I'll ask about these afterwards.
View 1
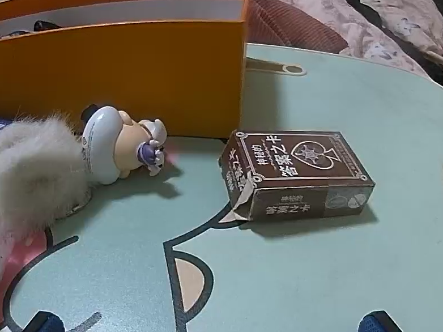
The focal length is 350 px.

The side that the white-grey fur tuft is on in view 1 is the left.
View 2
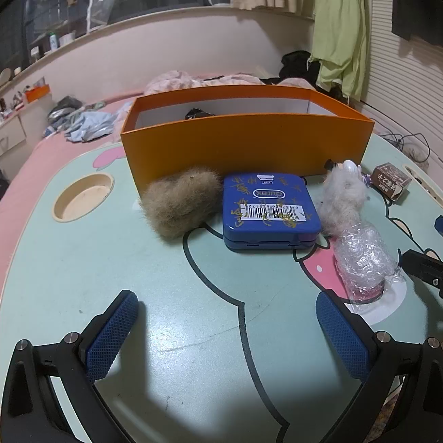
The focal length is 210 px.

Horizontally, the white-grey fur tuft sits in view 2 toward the right.
